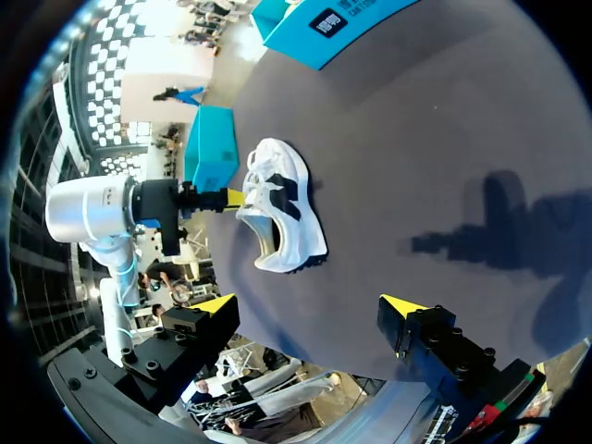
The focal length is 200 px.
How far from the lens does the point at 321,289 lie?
38.3 cm

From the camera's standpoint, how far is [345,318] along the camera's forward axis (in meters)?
0.343

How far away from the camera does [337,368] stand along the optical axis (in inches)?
14.55

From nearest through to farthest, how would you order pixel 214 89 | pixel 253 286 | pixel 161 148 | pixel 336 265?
pixel 336 265
pixel 253 286
pixel 214 89
pixel 161 148

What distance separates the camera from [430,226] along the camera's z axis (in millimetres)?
222

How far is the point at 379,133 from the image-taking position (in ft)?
0.843

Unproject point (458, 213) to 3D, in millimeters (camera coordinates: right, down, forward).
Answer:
(187, -18, 191)

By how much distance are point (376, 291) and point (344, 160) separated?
8.82 inches

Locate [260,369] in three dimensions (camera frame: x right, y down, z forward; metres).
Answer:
(-0.920, 2.700, 2.895)

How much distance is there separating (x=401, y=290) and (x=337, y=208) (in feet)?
0.573

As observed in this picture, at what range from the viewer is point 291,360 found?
1.795 m

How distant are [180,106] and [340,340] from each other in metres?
6.151

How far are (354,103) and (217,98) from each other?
4.274 meters

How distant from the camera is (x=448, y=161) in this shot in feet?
0.629

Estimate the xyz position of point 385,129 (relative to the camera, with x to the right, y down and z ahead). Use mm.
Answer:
(114, -147, 249)

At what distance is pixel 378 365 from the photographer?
11.36 inches

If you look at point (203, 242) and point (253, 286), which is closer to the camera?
point (253, 286)

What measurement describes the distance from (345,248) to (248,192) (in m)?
0.195

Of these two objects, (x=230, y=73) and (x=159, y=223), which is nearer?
(x=159, y=223)

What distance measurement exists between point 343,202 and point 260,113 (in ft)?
1.292

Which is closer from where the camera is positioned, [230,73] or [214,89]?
[230,73]

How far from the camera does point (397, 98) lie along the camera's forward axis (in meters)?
0.223

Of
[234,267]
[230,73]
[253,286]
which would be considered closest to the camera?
[253,286]
